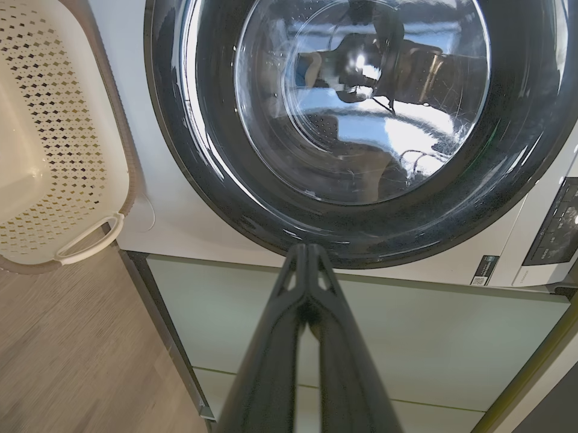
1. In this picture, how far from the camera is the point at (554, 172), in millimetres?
approximately 342 millimetres
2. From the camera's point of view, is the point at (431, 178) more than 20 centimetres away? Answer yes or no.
yes
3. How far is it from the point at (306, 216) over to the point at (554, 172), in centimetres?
approximately 32.9 centimetres
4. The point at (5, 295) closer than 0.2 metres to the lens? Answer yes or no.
no
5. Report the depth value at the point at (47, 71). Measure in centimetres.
approximately 39.9 centimetres
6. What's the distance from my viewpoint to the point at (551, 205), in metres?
approximately 0.366 metres
